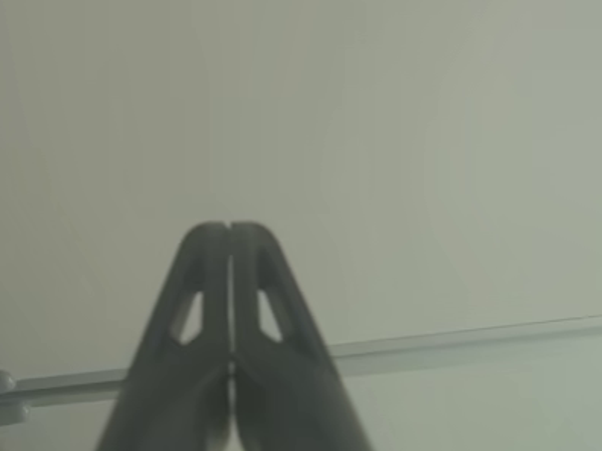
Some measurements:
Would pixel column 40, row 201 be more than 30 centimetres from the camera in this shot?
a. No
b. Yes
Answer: b
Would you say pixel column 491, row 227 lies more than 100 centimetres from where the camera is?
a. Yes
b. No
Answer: b
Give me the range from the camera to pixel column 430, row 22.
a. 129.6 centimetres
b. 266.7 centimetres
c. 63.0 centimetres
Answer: c
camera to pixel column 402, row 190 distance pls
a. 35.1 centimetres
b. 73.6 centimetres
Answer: b
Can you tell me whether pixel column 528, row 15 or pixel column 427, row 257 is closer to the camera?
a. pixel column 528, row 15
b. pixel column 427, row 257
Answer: a
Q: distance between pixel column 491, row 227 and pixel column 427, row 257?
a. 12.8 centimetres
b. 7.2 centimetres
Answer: b
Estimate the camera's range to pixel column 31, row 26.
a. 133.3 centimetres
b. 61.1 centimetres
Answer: b
